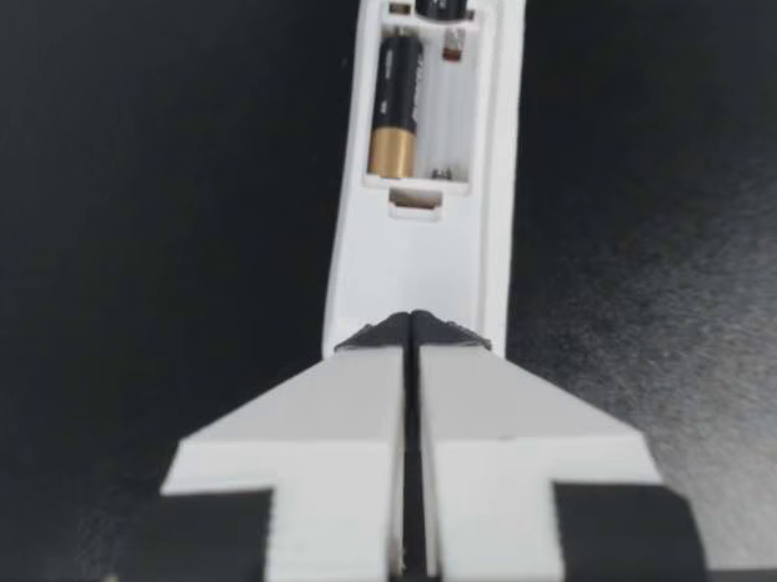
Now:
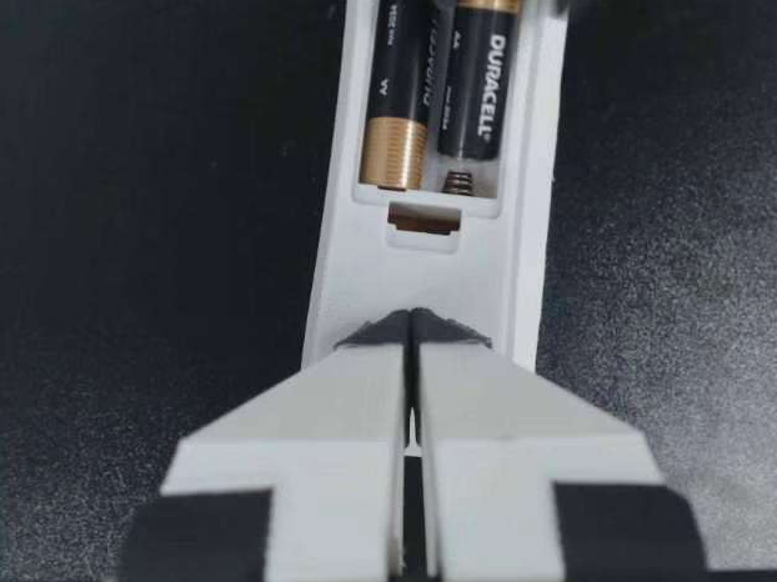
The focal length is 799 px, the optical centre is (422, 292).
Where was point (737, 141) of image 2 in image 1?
[663, 148]
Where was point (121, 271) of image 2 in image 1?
[184, 258]
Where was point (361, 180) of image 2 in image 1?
[368, 172]
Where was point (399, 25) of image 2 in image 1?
[394, 64]
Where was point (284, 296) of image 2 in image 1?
[310, 274]
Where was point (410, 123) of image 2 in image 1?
[403, 132]
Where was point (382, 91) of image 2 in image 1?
[383, 111]
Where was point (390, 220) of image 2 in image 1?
[390, 199]
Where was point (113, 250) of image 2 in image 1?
[178, 242]
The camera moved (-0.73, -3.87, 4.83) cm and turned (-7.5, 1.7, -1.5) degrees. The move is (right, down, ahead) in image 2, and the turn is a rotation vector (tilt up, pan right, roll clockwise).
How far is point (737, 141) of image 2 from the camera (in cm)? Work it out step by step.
Match in image 1: (663, 148)
Lens distortion: small
With the camera's turn undone = (663, 148) rotated by (7.5, -1.7, 1.5) degrees = (650, 45)
Shift in y = 45 - 141 = -96 px
Pixels from centre = 45 - 292 = -247 px
Depth = (focal length · move down - pixels from centre · move ahead) / shift = (799 · (-3.87) - (-247) · 4.83) / (-96) = (-3092.13 - (-1193.01)) / (-96) = -1899.12 / (-96) = 19.8 cm
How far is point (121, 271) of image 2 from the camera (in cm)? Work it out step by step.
Match in image 1: (184, 258)
Lens distortion: small
With the camera's turn undone = (184, 258) rotated by (7.5, -1.7, 1.5) degrees = (157, 144)
Shift in y = 144 - 271 = -127 px
Pixels from centre = 144 - 292 = -148 px
Depth = (focal length · move down - pixels from centre · move ahead) / shift = (799 · (-3.87) - (-148) · 4.83) / (-127) = (-3092.13 - (-714.84)) / (-127) = -2377.29 / (-127) = 18.7 cm
